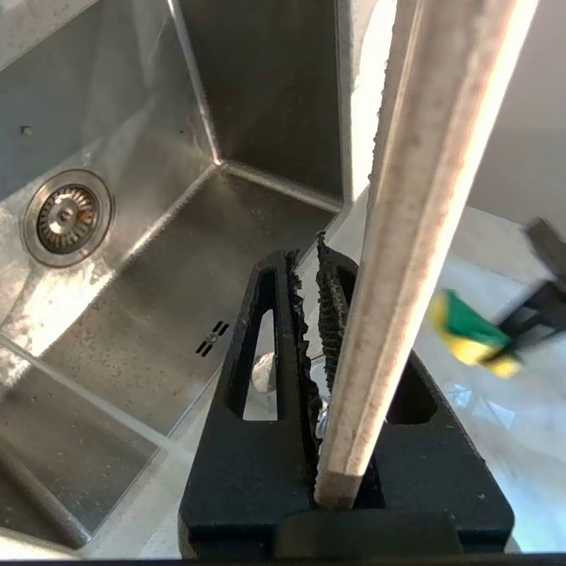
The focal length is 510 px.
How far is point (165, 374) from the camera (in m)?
0.580
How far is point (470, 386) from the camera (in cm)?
62.3
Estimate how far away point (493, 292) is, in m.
0.693
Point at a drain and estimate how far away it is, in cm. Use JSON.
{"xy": [67, 217], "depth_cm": 56.9}
